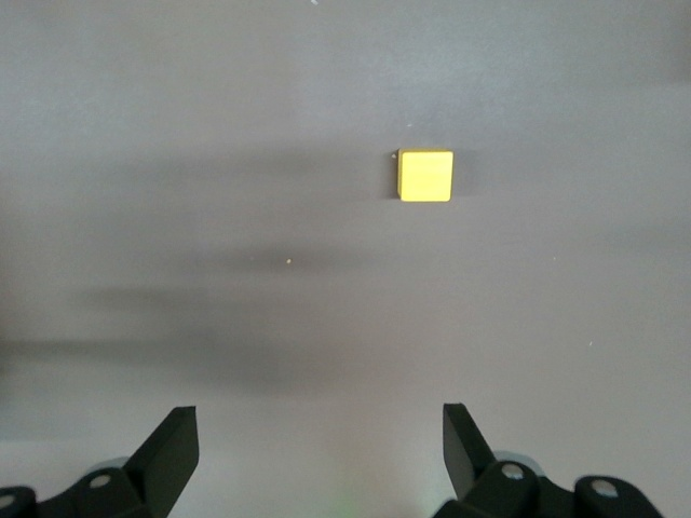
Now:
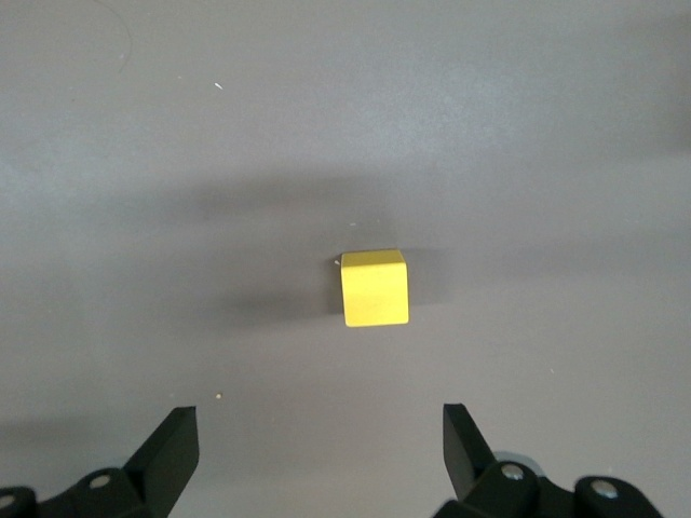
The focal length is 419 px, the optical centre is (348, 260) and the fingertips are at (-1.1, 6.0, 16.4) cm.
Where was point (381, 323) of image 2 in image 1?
[428, 200]
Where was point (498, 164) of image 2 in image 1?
[529, 82]
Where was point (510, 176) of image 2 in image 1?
[537, 93]
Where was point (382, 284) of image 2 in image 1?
[432, 168]
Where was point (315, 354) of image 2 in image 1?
[370, 228]
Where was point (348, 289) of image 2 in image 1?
[405, 170]
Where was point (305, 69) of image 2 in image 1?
out of view
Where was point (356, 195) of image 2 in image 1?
[415, 101]
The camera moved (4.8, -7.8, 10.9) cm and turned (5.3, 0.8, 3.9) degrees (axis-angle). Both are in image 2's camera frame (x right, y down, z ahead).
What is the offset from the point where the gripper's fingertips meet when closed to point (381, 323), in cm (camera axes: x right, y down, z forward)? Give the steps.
Match in image 1: (428, 200)
Lens distortion: small
Corrected for the turn = (428, 200) rotated by (-5.3, -0.8, -3.9) degrees = (418, 234)
Disparity in y = 234 − 323 = -89 px
Pixels from centre = 234 − 260 = -26 px
Depth = (focal length × move down − pixels from centre × move ahead) ÷ disparity = (419 × (-7.8) − (-26) × 10.9) ÷ (-89) = (-3268.2 − (-283.4)) ÷ (-89) = -2984.8 ÷ (-89) = 33.5 cm
Right of the camera = (x − centre x) × depth ÷ focal length = (381 − 348) × 33.5 ÷ 419 = 2.6 cm
Down from the camera = (y − centre y) × depth ÷ focal length = (323 − 260) × 33.5 ÷ 419 = 5.0 cm
Offset = (right, down, depth) − fingertips = (2.6, 5.0, 33.5) − (-1.1, 6.0, 16.4) = (3.7, -1.0, 17.1) cm
Between the fingers? no
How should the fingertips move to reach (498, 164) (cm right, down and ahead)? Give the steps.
Match in image 1: (529, 82)
Lens distortion: small
Corrected for the turn = (529, 82) rotated by (-5.3, -0.8, -3.9) degrees = (505, 116)
Disparity in y = 116 − 164 = -48 px
Pixels from centre = 116 − 260 = -144 px
Depth = (focal length × move down − pixels from centre × move ahead) ÷ disparity = (419 × (-7.8) − (-144) × 10.9) ÷ (-48) = (-3268.2 − (-1569.6)) ÷ (-48) = -1698.6 ÷ (-48) = 35.4 cm
Right of the camera ≈ 12.8 cm
Down from the camera ≈ -8.2 cm
Offset = (right, down, depth) − fingertips = (12.8, -8.2, 35.4) − (-1.1, 6.0, 16.4) = (13.9, -14.2, 19.0) cm
Between the fingers? no
